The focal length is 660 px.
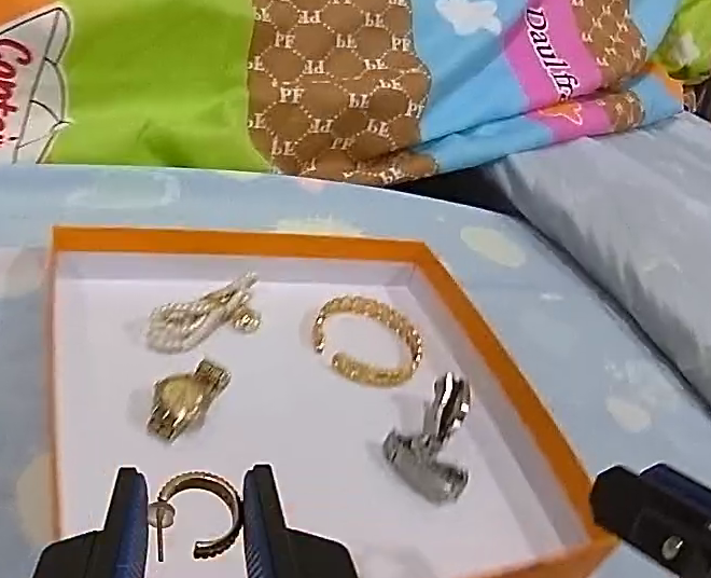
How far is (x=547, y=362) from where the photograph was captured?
37.6cm

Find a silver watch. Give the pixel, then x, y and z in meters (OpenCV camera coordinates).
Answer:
(429, 449), at (0.033, 0.067, 0.278)

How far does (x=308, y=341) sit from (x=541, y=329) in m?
0.16

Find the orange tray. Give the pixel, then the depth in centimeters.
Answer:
[368,451], 28.1 centimeters

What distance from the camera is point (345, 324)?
347mm

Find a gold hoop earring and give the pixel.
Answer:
(205, 512)

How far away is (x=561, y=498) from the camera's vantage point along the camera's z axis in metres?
0.27

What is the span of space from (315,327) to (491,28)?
36.6 cm

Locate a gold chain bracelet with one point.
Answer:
[366,343]

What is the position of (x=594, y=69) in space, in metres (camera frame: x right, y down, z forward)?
(0.265, -0.229, 0.653)

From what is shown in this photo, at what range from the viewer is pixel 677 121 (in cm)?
84.6

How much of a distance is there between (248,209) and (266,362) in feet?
0.45

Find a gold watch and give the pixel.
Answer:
[183,402]

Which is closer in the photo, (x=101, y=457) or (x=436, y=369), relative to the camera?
(x=101, y=457)

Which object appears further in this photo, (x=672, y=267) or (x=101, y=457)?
(x=672, y=267)

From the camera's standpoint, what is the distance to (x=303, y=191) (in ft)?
1.47

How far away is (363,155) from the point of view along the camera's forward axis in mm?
511

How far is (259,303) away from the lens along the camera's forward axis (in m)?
0.34

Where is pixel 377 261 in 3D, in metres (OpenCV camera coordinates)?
(0.013, -0.016, 0.377)

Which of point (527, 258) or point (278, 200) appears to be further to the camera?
point (527, 258)

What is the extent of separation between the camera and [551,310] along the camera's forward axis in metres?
0.43

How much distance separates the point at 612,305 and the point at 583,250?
0.151 ft
